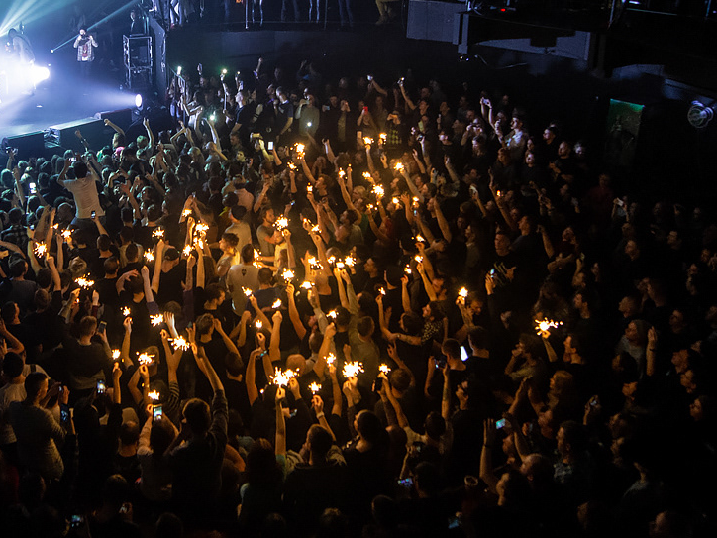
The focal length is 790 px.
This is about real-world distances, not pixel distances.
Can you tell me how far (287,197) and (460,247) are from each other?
1.90m

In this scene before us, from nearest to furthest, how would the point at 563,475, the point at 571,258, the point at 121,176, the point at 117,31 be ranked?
1. the point at 563,475
2. the point at 571,258
3. the point at 121,176
4. the point at 117,31

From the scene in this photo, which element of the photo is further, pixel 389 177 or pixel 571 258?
pixel 389 177

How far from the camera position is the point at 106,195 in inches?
292

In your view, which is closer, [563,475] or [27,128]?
[563,475]

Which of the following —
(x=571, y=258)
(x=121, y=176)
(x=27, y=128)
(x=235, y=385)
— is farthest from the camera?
(x=27, y=128)

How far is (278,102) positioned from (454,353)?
20.8 feet

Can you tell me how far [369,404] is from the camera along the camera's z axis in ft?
15.9

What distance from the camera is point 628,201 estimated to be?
7152 mm

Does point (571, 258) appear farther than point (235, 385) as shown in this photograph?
Yes

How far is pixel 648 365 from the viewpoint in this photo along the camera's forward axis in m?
5.25

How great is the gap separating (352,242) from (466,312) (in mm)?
1398

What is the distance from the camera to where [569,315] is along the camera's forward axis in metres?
5.50

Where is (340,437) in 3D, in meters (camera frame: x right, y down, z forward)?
(-0.13, 0.99, 4.80)

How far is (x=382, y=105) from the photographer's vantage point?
10.7 metres

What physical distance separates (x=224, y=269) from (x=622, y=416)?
9.84 ft

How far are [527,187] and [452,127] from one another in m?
2.27

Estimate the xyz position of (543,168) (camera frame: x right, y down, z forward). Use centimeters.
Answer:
(176, -100, 824)

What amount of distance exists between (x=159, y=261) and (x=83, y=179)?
5.85 feet

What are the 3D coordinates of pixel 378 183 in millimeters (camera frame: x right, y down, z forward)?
(184, -899, 8439)

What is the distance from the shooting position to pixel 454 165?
8868 millimetres

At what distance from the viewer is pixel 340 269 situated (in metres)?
5.95

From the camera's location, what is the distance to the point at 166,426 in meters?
3.96
